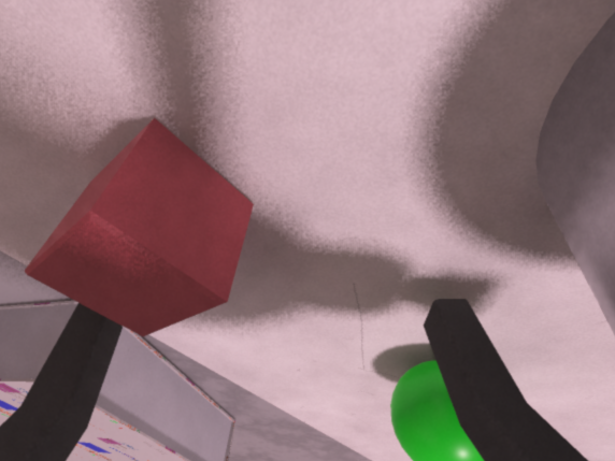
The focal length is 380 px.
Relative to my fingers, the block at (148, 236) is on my left.
